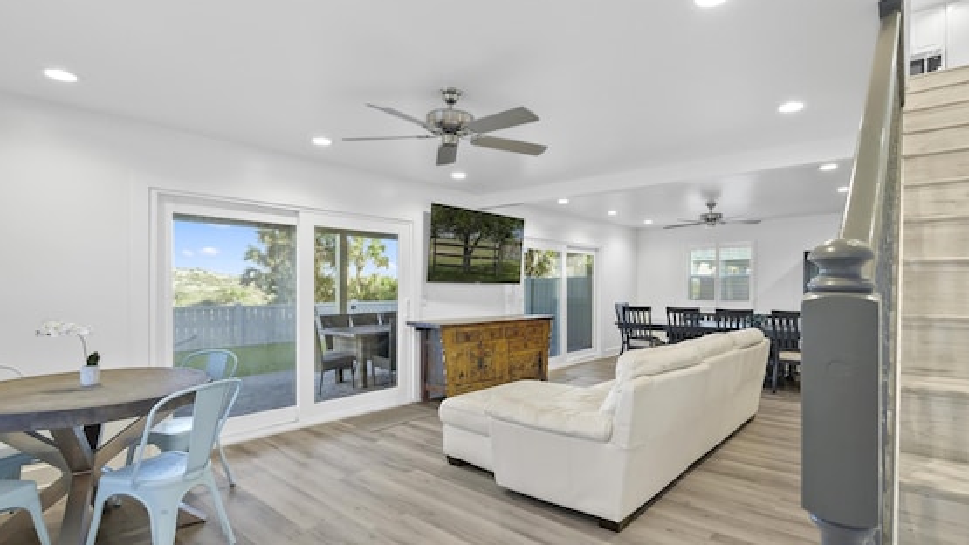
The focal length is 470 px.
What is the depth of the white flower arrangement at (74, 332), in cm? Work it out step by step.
Endpoints: (38, 327), (99, 365)
True size ≈ 38.3 cm
Size in the image = √((99 - 38)² + (365 - 327)²) = 72 px
Depth = focal length × true size / size in the image = 470 × 38.3 / 72 = 250.0 cm
